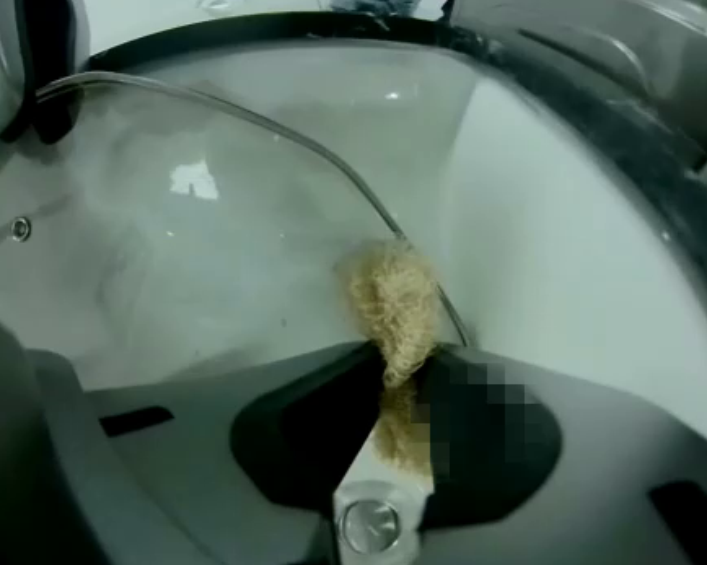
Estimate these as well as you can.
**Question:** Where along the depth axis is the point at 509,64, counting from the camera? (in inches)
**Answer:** Roughly 2.5 in from the viewpoint.

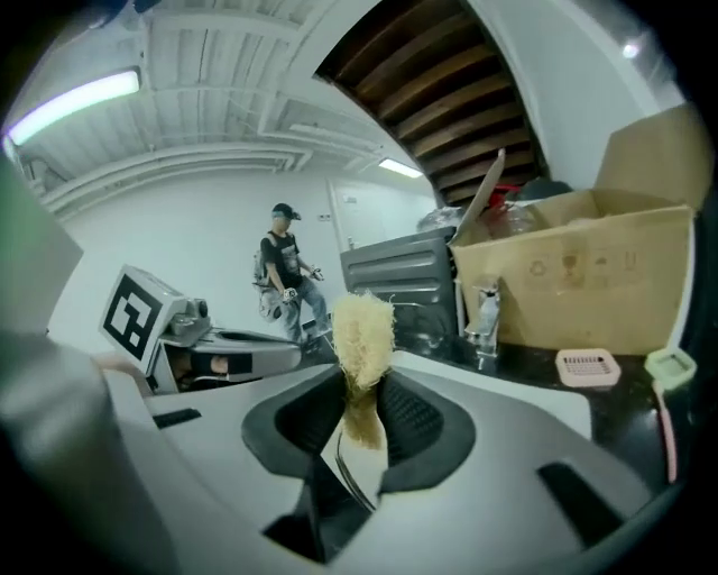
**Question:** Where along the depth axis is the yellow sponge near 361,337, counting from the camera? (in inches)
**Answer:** Roughly 3.6 in from the viewpoint.

